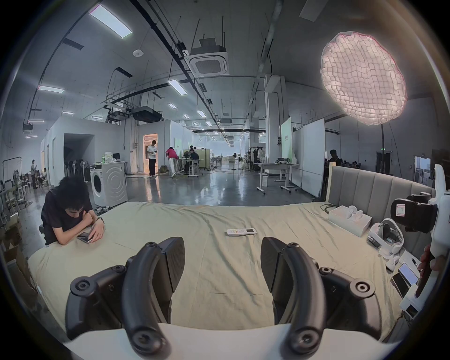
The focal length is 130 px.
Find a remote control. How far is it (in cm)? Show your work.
Position in the image: (232, 231)
Opposite edges: (226, 232), (256, 231)
Size in the image = sqrt((256 - 226)^2 + (232 - 231)^2) = 30 px
Real size ≈ 15.7 cm
Distance from the camera = focal length * real size / size in the image = 130 * 15.7 / 30 = 68.0 cm
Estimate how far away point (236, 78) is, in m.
5.14
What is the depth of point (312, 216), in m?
0.79
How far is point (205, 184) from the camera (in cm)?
426.9
